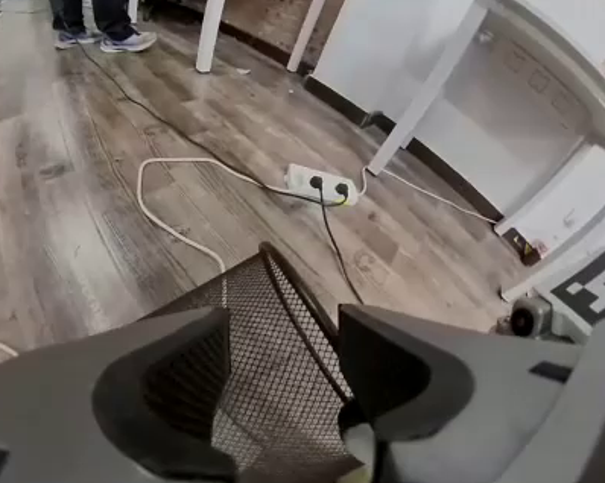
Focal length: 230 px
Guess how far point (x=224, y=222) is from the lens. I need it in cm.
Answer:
Approximately 48.2 centimetres.
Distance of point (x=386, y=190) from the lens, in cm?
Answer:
Approximately 84.6 centimetres.
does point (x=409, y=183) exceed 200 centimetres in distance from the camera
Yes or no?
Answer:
No.
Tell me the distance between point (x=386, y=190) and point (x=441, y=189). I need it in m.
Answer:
Approximately 0.479 metres.
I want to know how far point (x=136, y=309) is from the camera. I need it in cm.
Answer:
Approximately 32.4 centimetres.
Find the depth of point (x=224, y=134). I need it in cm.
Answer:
Approximately 64.3 centimetres.
